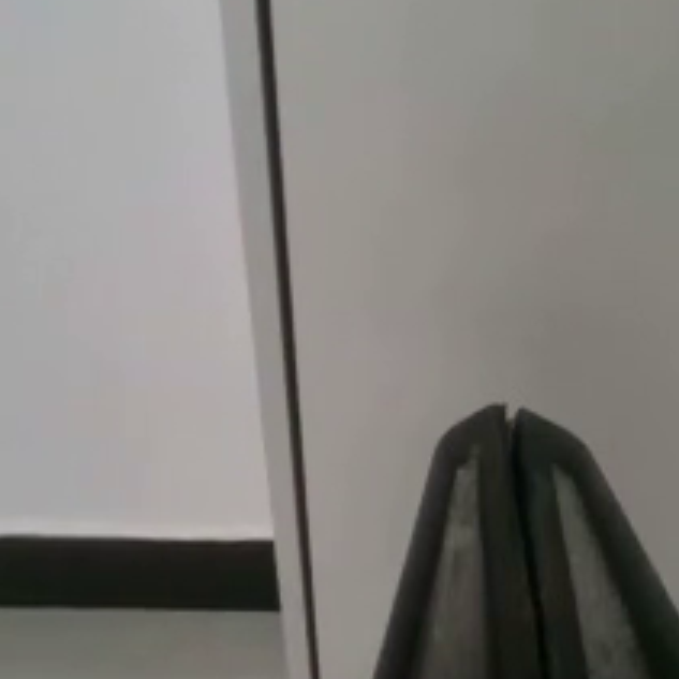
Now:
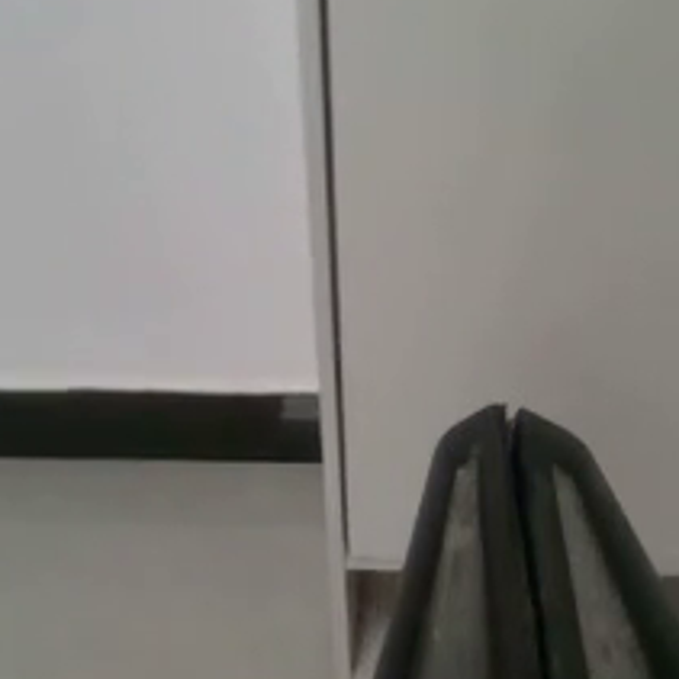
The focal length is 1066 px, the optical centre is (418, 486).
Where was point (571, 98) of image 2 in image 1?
[623, 324]
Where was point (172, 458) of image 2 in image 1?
[122, 611]
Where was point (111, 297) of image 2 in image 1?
[41, 437]
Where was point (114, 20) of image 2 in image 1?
[26, 123]
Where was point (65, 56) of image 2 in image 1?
out of view
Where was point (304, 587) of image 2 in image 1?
out of view
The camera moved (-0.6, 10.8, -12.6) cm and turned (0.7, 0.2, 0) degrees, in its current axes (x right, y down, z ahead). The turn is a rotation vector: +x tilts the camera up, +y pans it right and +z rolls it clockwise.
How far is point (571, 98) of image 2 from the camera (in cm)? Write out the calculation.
Same point in image 1: (623, 324)
Lens distortion: small
Corrected for the turn = (623, 324) rotated by (-0.7, -0.2, 0) degrees = (619, 337)
Parallax in y = 337 - 98 = 239 px
Pixels from centre = 337 - 486 = -149 px
Depth = (focal length * move down - pixels from centre * move ahead) / parallax = (1066 * 10.8 - (-149) * (-12.6)) / 239 = (11512.8 - 1877.4) / 239 = 9635.4 / 239 = 40.3 cm
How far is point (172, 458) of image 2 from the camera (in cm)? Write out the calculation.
Same point in image 1: (122, 611)
Lens distortion: small
Corrected for the turn = (122, 611) rotated by (-0.7, -0.2, 0) degrees = (118, 624)
Parallax in y = 624 - 458 = 166 px
Pixels from centre = 624 - 486 = 138 px
Depth = (focal length * move down - pixels from centre * move ahead) / parallax = (1066 * 10.8 - 138 * (-12.6)) / 166 = (11512.8 - (-1738.8)) / 166 = 13251.6 / 166 = 79.8 cm
